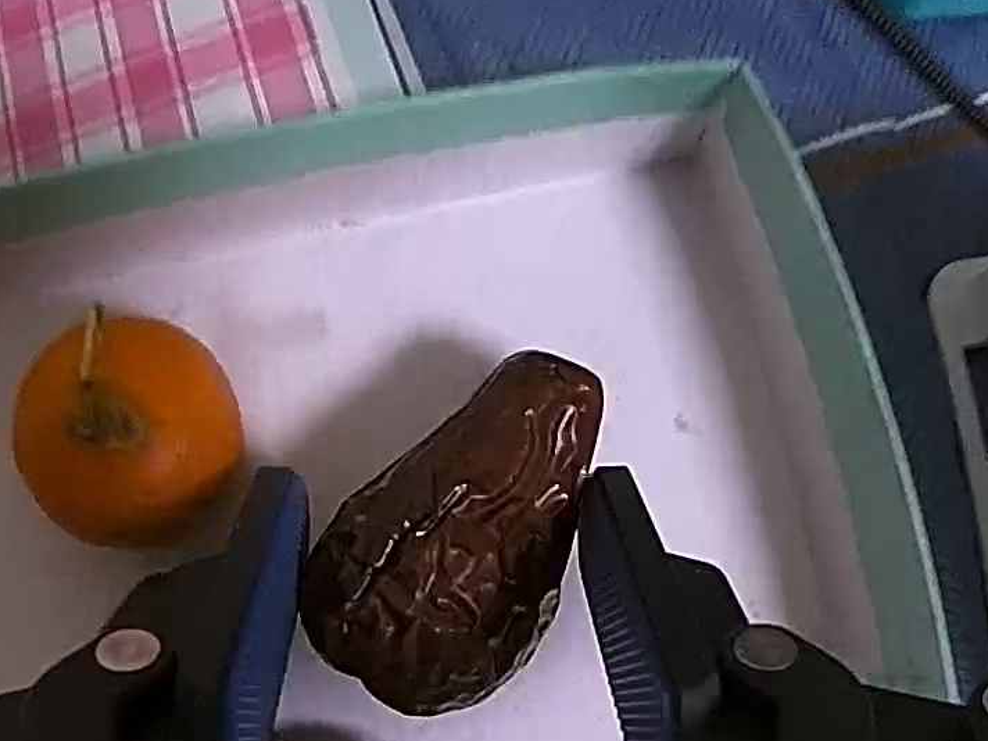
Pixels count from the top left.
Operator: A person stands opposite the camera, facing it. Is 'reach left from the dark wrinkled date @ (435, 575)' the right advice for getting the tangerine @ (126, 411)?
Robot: no
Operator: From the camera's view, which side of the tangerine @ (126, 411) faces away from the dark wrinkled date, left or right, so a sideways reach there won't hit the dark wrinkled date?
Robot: left
